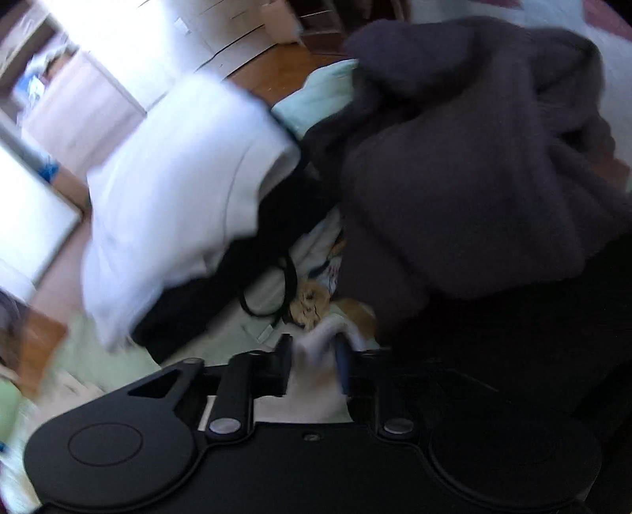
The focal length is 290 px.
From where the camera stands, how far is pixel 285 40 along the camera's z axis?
3.259ft

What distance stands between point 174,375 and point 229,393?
24 mm

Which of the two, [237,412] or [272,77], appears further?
[272,77]

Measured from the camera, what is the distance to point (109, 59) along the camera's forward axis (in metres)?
0.772

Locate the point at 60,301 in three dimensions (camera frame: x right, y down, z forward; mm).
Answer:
(-963, 108, 819)

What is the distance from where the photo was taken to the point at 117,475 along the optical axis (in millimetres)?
36

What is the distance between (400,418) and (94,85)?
4.875 feet

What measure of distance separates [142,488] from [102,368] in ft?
1.762

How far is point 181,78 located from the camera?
39.71 inches

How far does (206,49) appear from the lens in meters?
0.968

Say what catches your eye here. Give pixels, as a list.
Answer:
- dark clothes (474, 178)
- folded white garment (177, 189)

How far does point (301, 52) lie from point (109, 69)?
0.837 metres

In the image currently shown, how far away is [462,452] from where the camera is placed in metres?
0.044

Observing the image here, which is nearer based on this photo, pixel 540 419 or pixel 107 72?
pixel 540 419

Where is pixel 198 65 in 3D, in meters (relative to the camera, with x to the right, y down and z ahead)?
(-0.504, -0.932, 1.006)

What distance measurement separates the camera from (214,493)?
38 millimetres

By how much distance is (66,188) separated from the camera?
1.067 meters

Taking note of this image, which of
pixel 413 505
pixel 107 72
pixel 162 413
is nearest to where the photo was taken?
pixel 413 505
